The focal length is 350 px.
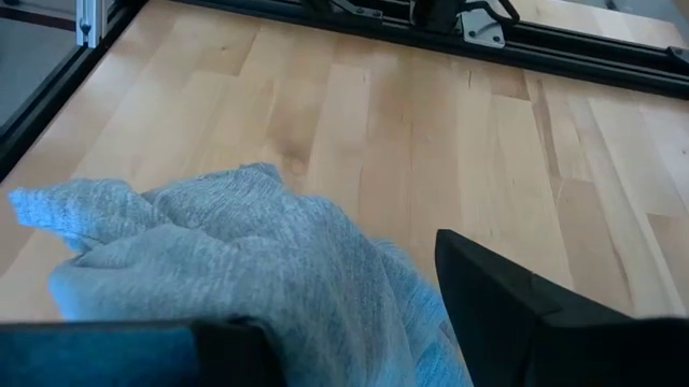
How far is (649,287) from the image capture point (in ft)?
0.96

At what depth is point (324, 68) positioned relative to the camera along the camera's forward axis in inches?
15.48

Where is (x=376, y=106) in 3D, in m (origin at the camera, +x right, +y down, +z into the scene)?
(0.036, -0.090, 0.369)

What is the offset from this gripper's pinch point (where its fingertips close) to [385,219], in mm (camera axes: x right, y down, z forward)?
(26, 5, 189)

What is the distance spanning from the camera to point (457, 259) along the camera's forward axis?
8.9 cm

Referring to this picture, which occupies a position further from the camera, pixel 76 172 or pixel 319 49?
pixel 319 49

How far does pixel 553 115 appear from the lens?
397 mm

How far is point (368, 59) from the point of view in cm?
41.0

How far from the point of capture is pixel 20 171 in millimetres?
285

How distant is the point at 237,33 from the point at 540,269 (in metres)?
0.40

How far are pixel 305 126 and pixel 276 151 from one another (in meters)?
0.04

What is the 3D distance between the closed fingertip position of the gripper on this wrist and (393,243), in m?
0.18

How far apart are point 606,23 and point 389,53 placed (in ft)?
1.20

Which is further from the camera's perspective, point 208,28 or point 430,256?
point 208,28

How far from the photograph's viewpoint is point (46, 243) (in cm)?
25.4

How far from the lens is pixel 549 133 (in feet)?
1.24

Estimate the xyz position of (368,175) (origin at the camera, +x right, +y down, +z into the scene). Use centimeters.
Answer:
(2.4, -1.5, 32.0)

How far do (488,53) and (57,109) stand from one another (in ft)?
1.54

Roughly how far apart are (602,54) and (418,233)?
39.0cm

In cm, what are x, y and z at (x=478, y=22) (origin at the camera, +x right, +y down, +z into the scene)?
(16.7, -20.9, 42.5)

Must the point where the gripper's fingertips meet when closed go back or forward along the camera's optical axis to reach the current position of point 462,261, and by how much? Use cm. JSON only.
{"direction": "back", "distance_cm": 2.3}

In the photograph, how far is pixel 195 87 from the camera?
1.168 ft

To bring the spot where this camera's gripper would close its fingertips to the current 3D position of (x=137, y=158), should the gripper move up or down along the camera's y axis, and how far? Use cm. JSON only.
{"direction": "up", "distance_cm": 4.8}

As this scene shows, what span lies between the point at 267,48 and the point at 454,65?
22.4 centimetres

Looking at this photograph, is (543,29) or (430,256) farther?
(543,29)
